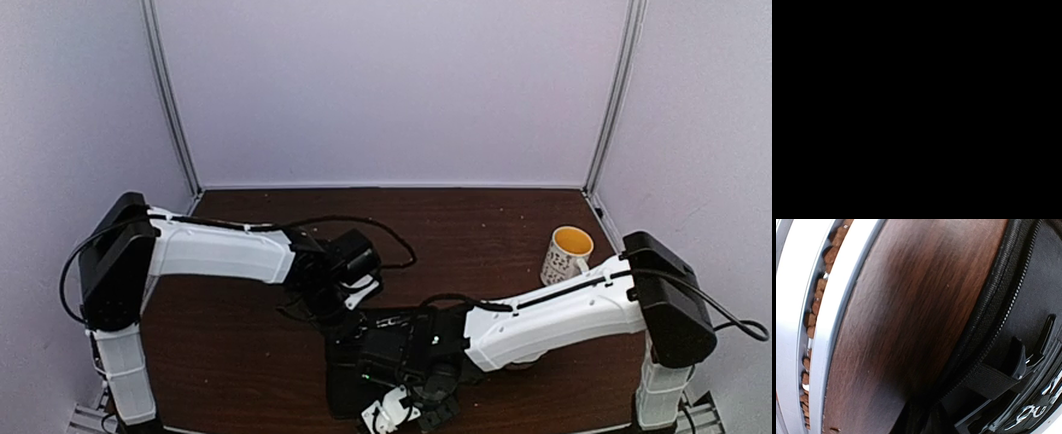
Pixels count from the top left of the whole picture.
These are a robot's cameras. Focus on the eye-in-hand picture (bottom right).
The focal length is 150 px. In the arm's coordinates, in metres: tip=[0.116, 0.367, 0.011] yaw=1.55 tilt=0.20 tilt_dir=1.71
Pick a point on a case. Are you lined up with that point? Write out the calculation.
Case: pixel (1026, 286)
Going straight down, the gripper lands at: (923, 406)
Error right in the picture ~ 0.061 m
Error up in the picture ~ 0.078 m
Picture right, in the arm's axes = (cos(yaw), sin(yaw)) = (cos(1.55), sin(1.55)) = (0.021, 1.000)
Picture up, in the arm's axes = (-sin(yaw), cos(yaw)) = (-1.000, 0.021)
Move = error right * picture right + error up * picture up = 0.061 * (0.021, 1.000) + 0.078 * (-1.000, 0.021) = (-0.077, 0.063) m
Target = tip + move = (0.116, 0.367) + (-0.077, 0.063) = (0.039, 0.430) m
Distance to move = sqrt((-0.077)**2 + 0.063**2) = 0.099 m
Lined up (within 0.02 m)? 0.099 >= 0.02, so no
